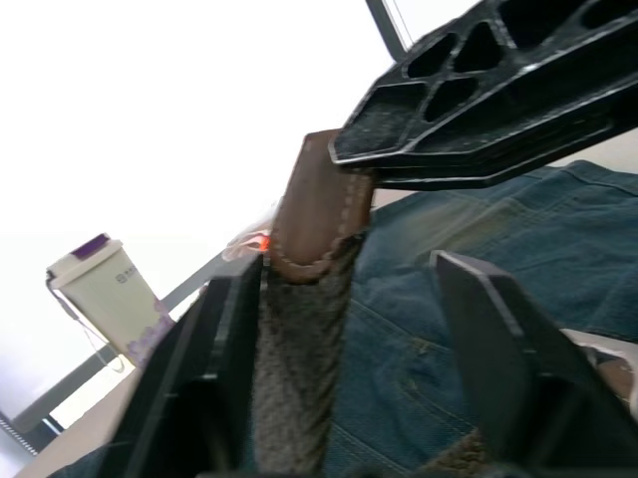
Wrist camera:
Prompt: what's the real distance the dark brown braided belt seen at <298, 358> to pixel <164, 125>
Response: 858 mm

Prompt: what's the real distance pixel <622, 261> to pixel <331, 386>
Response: 246 mm

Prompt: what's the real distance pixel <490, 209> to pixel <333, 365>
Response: 353 mm

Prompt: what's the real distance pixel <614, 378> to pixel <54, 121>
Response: 875 mm

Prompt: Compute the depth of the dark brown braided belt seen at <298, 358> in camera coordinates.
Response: 103 mm

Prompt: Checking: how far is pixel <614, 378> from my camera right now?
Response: 179 mm

